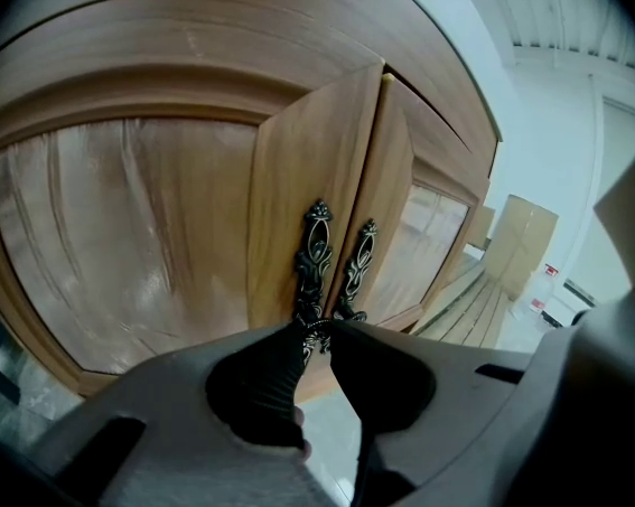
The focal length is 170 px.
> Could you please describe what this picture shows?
A gripper with black fingertips is reaching for the ornate dark metal handles of a wooden cabinet in a room with white walls.
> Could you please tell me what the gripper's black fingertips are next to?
They are next to the lower ends of the ornate metal handles.
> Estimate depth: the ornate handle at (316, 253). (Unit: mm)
101
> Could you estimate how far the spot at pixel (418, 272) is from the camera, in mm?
194
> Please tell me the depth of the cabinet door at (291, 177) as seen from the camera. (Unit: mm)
78
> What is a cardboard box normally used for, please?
Storing or shipping things
